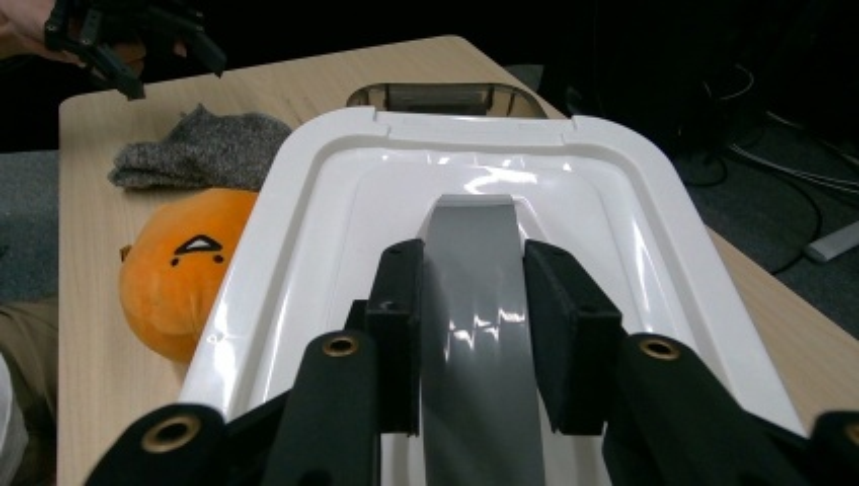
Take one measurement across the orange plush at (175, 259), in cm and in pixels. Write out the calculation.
Real span ≈ 11.4 cm
Opposite edges: (142, 341), (203, 191)
Apparent span = √((203 - 142)² + (341 - 191)²) = 162 px
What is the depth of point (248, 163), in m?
0.476
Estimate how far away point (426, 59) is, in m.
0.710
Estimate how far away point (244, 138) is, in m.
0.495
